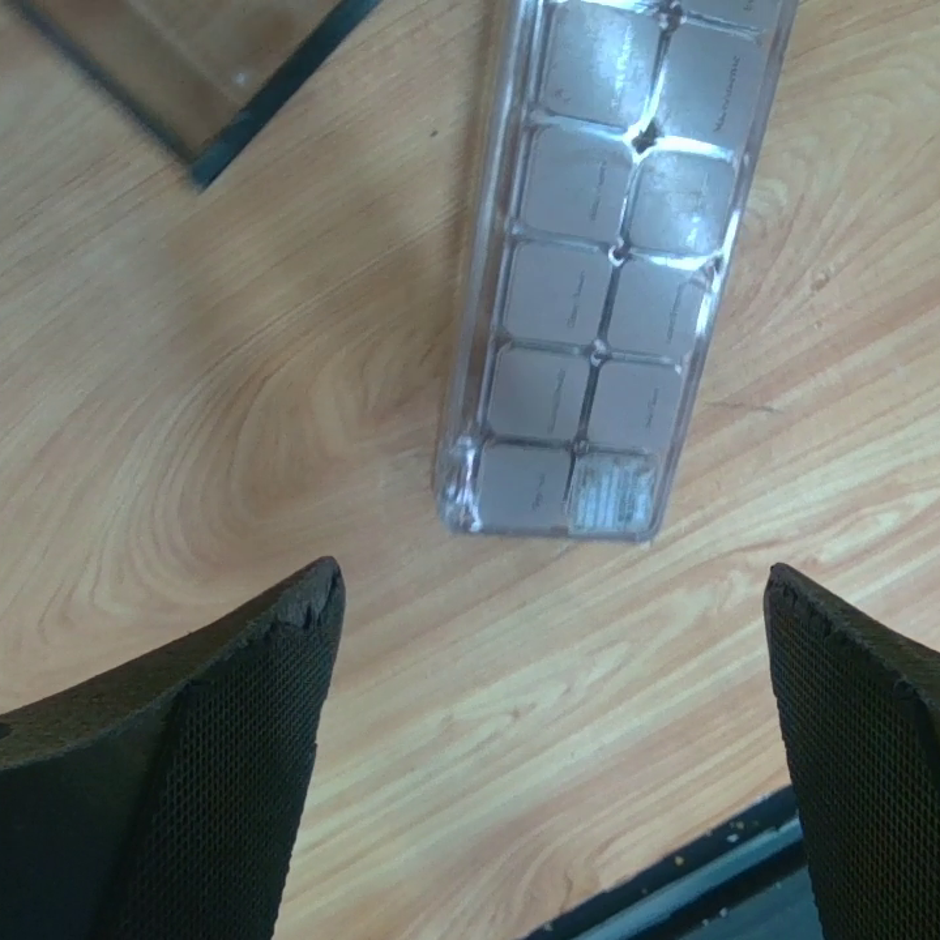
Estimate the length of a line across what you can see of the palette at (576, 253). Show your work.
Actual span ≈ 5.2 cm
Opposite edges: (474, 231), (724, 287)
Apparent span = √((724 − 474)² + (287 − 231)²) = 256 px
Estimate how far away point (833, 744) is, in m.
0.112
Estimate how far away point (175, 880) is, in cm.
8.5
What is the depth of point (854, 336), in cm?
20.0
